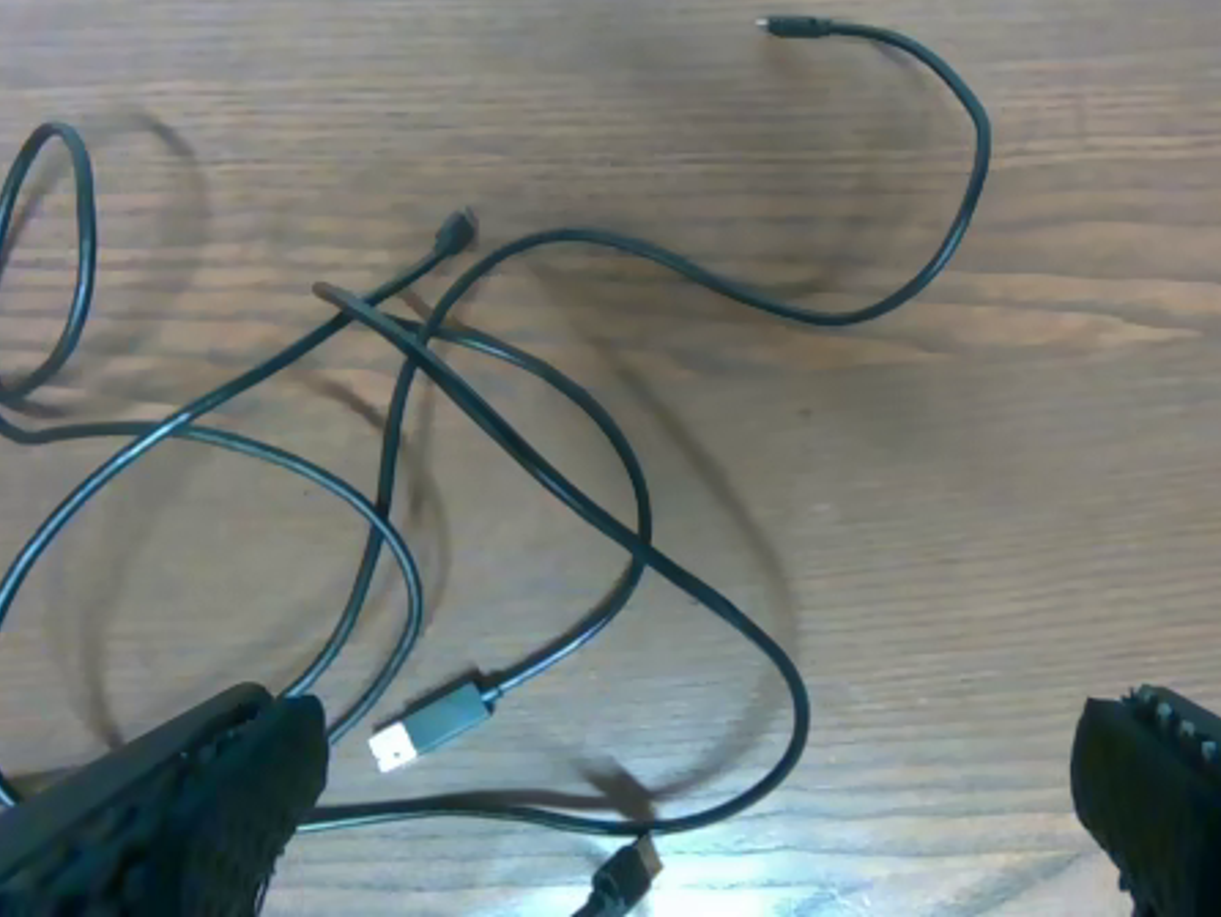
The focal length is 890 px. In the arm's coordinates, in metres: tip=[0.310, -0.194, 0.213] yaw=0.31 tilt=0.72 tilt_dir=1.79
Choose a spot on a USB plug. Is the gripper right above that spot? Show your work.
USB plug: at (431, 734)
Spot straight below the gripper: (648, 686)
Offset right in the picture ≈ -0.071 m
Offset up in the picture ≈ -0.016 m
Picture right, in the arm's axes = (cos(yaw), sin(yaw)) = (cos(0.31), sin(0.31)) = (0.952, 0.305)
Picture up, in the arm's axes = (-sin(yaw), cos(yaw)) = (-0.305, 0.952)
Move = offset right × picture right + offset up × picture up = -0.071 × (0.952, 0.305) + (-0.016) × (-0.305, 0.952) = (-0.063, -0.037) m
Target = tip + move = (0.310, -0.194) + (-0.063, -0.037) = (0.247, -0.231) m
Length of the move = √((-0.063)² + (-0.037)²) = 0.073 m
Lined up (within 0.02 m)? 0.073 ≥ 0.02, so no
